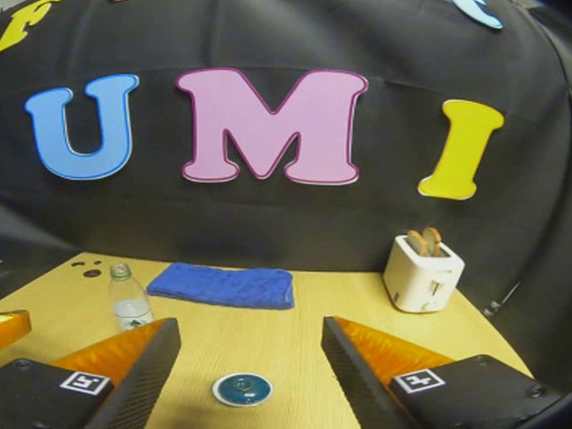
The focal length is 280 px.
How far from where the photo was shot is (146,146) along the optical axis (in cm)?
51.5

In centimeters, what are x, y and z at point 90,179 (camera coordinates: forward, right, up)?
(53.6, -46.9, 10.9)

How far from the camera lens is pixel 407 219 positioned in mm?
645

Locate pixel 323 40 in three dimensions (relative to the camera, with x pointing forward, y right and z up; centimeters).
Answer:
(41.4, 9.0, 38.7)

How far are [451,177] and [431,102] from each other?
218 mm

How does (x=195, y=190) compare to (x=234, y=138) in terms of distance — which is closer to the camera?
(x=234, y=138)

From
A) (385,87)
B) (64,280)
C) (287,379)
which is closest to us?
(287,379)

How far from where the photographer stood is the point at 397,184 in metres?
0.593

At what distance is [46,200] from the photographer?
0.538 meters

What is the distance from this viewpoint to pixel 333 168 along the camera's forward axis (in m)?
0.570

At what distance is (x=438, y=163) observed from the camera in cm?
56.1

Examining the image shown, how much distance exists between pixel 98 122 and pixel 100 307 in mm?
494

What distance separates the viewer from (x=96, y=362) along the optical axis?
7.2 cm

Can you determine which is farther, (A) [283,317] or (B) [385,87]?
(A) [283,317]

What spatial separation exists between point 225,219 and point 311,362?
1.320ft

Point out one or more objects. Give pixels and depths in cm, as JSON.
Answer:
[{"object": "blue lid", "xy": [242, 389], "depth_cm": 32.6}, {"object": "bottle", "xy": [129, 302], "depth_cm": 32.7}]

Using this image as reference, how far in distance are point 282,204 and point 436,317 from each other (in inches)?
20.13

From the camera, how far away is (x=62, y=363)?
0.062m
